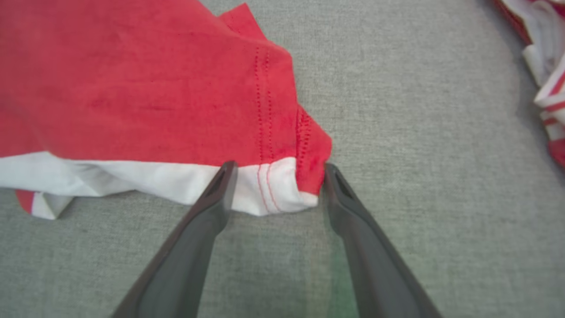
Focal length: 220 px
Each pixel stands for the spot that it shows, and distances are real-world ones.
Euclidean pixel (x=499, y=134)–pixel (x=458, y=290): 8 centimetres
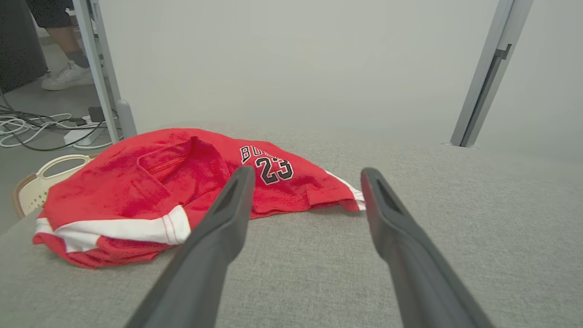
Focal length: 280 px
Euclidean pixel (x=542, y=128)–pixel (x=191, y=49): 94 centimetres
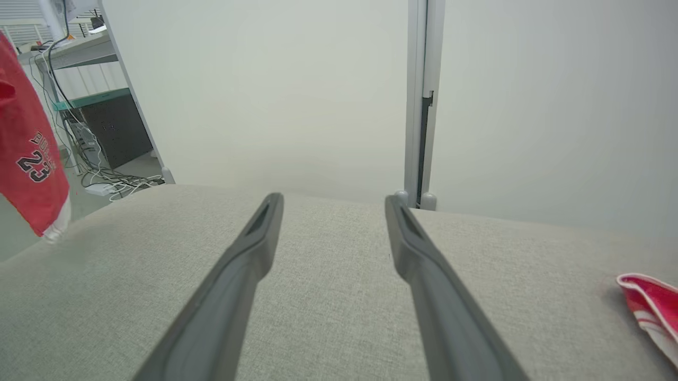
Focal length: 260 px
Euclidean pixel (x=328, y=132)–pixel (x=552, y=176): 54 centimetres
